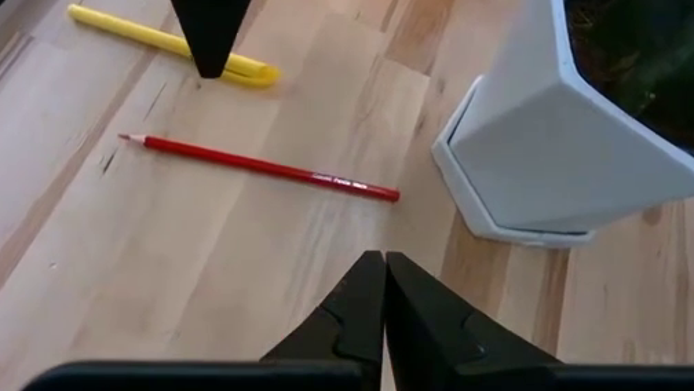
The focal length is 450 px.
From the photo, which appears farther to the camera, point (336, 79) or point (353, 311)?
point (336, 79)

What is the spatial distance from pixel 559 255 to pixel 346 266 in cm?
15.3

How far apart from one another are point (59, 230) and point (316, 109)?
167 millimetres

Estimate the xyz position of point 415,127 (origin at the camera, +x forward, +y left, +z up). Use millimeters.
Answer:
(316, -48, 48)

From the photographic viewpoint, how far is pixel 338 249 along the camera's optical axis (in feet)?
0.889

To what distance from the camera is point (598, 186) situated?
20.4 centimetres

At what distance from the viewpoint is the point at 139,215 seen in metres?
0.252

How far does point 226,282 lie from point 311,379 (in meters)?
0.227

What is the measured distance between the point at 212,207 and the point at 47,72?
131 millimetres

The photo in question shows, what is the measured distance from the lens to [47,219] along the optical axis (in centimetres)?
24.0

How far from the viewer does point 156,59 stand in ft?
0.945

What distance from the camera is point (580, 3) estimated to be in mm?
214

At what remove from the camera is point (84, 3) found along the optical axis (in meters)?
0.291

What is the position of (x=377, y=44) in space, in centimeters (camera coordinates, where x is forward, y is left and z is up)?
(33.4, -2.3, 11.3)

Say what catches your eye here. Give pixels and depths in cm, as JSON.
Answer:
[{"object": "yellow pen", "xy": [170, 44], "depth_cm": 29.0}]

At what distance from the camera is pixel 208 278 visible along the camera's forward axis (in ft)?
0.814

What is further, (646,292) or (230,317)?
(646,292)

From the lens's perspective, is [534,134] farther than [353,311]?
Yes
